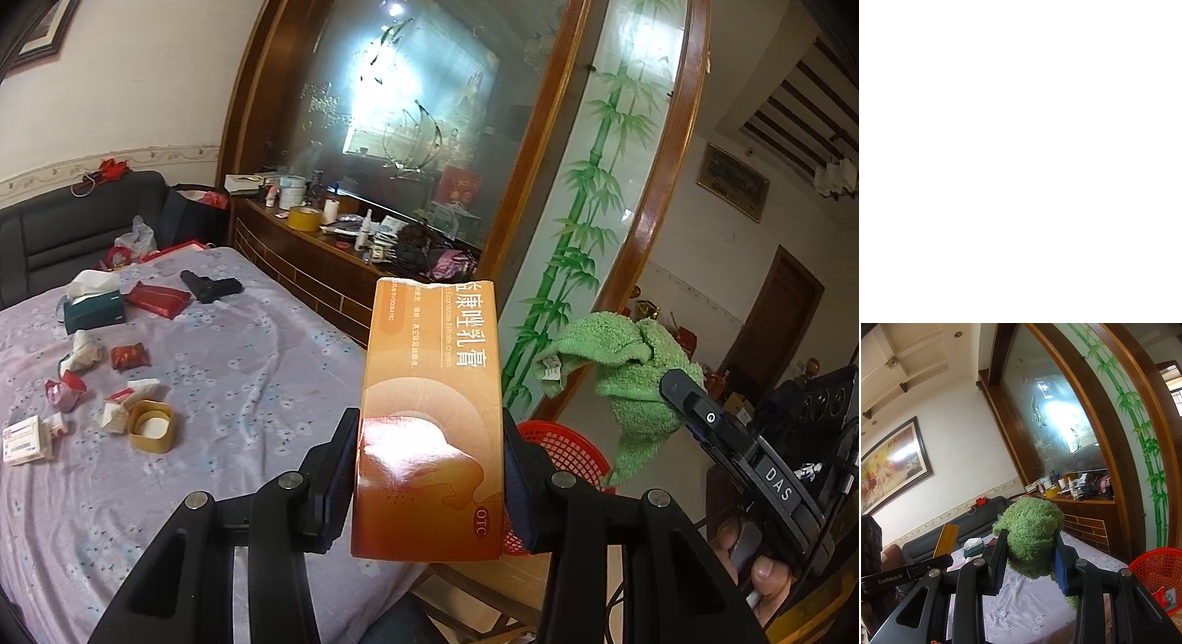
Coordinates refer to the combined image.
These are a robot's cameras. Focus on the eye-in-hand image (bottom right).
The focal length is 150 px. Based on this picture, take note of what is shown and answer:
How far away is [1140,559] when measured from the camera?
0.270 metres

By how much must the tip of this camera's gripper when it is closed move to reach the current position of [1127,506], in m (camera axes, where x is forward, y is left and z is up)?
(0.379, -0.427, -0.042)

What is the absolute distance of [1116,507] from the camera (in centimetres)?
54.7

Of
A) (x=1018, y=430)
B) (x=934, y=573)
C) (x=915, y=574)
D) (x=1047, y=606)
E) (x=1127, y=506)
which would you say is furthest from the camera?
(x=1018, y=430)

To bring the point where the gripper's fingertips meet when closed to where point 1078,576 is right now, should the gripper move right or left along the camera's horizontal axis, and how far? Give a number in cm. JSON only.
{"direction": "right", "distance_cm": 2.4}

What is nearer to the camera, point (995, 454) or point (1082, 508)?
point (1082, 508)

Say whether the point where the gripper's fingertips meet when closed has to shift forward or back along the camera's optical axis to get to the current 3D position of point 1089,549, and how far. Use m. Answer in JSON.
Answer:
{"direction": "forward", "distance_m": 0.342}

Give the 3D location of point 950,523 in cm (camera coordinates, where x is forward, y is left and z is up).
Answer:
(184.4, 95.9, -52.2)

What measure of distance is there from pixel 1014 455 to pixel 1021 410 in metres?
0.618

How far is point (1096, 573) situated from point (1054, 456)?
1.178m

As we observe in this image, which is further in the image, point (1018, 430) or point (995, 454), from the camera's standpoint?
point (995, 454)

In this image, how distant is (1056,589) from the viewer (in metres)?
0.363

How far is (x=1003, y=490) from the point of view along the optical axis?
2.165 metres

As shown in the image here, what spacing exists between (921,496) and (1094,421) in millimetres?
2265

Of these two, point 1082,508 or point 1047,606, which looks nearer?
point 1047,606

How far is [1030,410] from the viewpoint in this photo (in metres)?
1.190

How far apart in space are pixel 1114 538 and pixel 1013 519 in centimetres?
72.5

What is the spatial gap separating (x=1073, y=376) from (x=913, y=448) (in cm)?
231.0

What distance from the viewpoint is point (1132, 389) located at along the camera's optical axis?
14.26 inches

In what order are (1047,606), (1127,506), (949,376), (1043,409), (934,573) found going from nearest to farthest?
(934,573), (1047,606), (1127,506), (1043,409), (949,376)

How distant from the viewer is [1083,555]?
454 millimetres

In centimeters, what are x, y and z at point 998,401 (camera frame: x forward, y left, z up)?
(163.4, 28.9, 98.7)

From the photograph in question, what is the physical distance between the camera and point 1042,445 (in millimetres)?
1298

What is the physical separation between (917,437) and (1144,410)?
2.562 m

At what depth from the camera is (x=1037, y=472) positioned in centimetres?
169.2

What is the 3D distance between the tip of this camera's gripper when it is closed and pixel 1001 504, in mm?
1832

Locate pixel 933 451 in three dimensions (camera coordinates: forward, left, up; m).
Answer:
(1.933, 1.291, 0.488)
